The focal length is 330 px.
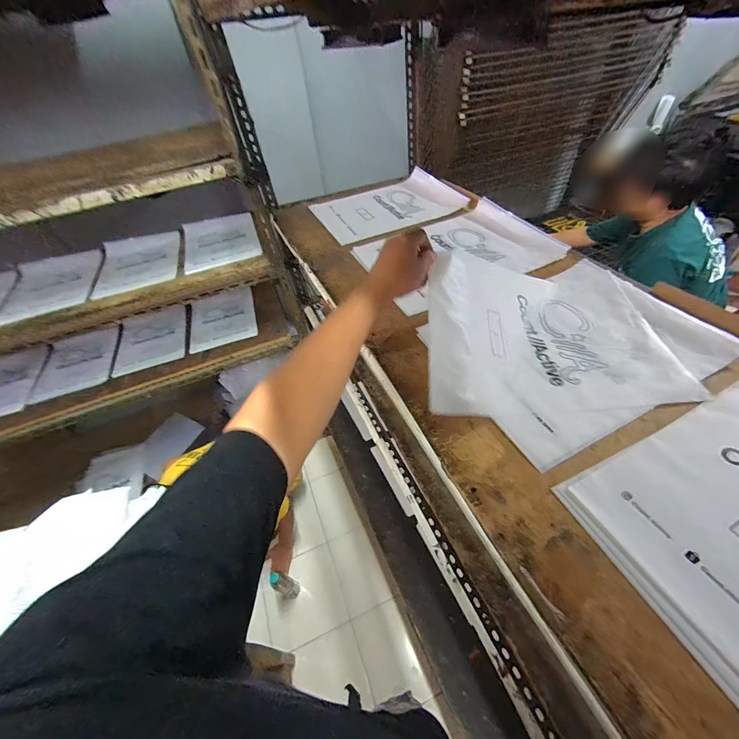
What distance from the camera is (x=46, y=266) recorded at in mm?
1340

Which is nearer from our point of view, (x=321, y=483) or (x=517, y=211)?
(x=321, y=483)

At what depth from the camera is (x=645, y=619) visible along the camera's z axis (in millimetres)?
281

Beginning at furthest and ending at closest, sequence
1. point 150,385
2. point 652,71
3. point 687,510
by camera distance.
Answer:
point 652,71 → point 150,385 → point 687,510

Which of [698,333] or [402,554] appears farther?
[402,554]

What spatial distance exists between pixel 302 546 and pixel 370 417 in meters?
0.965

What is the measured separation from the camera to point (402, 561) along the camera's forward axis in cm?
98.2

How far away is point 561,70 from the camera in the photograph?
5.843 feet

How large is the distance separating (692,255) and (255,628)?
207.1cm

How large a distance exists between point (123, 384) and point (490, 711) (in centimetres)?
150.2

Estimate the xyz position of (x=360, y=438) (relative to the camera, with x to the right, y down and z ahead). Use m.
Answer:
(-0.035, 0.265, 1.267)

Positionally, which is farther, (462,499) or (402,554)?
(402,554)

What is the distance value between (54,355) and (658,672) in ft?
6.326

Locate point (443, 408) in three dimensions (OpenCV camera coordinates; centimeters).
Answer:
(9.4, 4.9, 42.0)

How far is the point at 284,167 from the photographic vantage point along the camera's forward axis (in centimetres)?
100.8

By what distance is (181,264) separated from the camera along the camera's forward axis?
4.064 ft

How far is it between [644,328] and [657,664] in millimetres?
424

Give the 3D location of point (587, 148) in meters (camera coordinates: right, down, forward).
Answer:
(1.363, -1.383, 2.065)

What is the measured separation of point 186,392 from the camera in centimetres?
147.4

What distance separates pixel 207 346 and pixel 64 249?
691mm

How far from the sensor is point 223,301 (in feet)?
4.967

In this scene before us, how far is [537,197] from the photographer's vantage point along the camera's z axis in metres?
2.258

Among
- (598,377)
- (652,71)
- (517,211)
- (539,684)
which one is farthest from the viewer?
(517,211)
